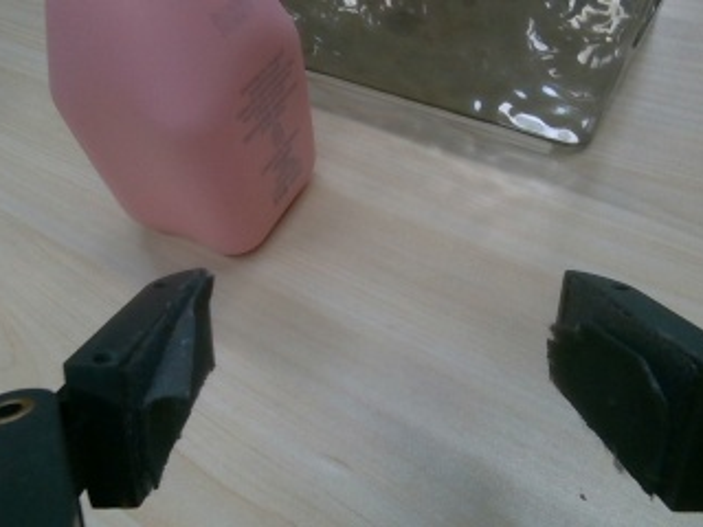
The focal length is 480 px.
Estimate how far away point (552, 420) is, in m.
0.144
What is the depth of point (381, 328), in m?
0.167
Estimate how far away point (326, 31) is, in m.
0.238
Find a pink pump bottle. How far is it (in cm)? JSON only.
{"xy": [179, 73], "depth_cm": 13.0}
